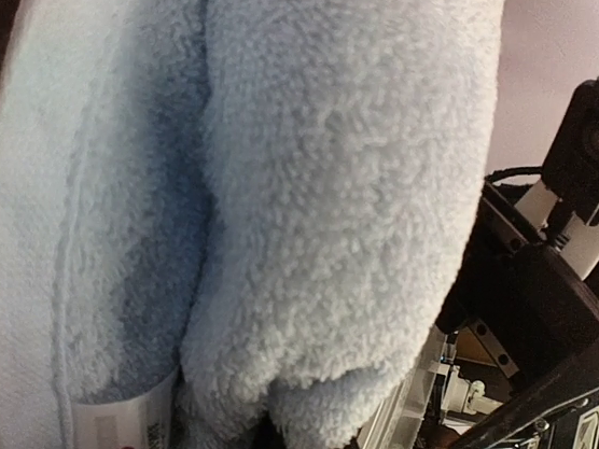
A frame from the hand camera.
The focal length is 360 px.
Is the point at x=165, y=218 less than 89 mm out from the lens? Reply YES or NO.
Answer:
YES
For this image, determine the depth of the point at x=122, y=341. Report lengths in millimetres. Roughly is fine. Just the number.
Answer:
67
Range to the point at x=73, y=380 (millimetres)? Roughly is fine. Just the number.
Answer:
60
